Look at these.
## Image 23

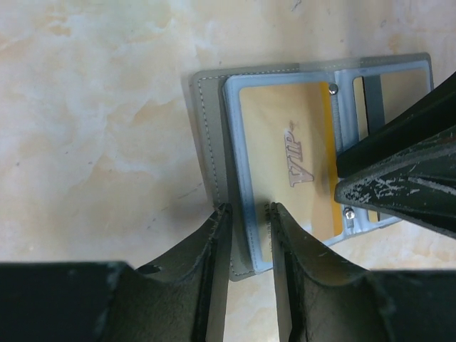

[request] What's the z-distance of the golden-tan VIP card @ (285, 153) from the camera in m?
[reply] 0.156 metres
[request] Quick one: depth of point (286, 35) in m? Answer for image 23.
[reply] 0.161 metres
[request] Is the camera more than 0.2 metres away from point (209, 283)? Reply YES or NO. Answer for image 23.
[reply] NO
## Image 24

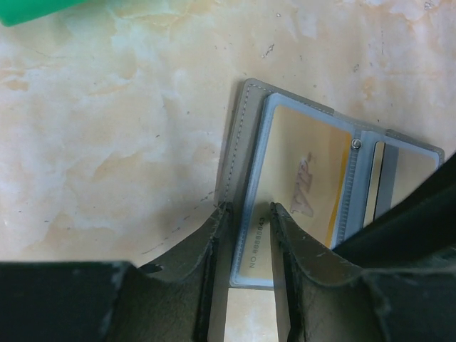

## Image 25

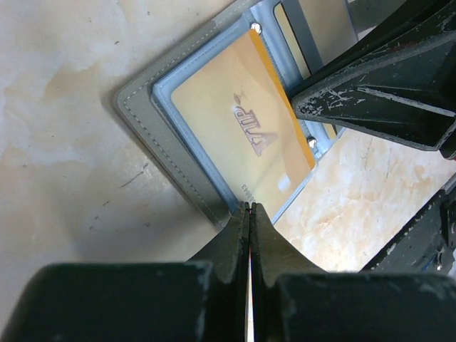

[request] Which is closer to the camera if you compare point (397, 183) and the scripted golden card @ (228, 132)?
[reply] the scripted golden card @ (228, 132)
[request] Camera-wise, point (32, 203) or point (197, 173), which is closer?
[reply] point (32, 203)
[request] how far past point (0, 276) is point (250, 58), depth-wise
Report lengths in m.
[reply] 0.040 metres
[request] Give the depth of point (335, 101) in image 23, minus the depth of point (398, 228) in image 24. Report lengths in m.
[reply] 0.051 metres
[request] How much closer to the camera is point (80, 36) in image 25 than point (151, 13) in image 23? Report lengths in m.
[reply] 0.029 metres
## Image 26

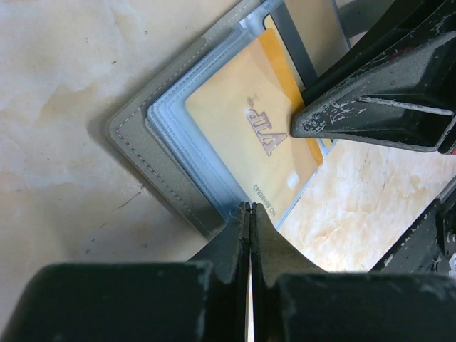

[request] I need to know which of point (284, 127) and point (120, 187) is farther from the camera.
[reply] point (284, 127)
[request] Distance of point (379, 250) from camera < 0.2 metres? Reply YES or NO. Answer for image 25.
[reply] NO
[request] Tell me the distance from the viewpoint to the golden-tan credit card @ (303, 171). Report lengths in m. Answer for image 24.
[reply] 0.162 metres
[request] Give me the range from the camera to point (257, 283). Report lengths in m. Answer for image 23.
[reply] 0.165 metres
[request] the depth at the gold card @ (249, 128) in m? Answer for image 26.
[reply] 0.142 metres
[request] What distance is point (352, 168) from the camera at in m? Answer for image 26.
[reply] 0.225 metres
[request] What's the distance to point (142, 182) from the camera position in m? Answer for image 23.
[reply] 0.142 metres
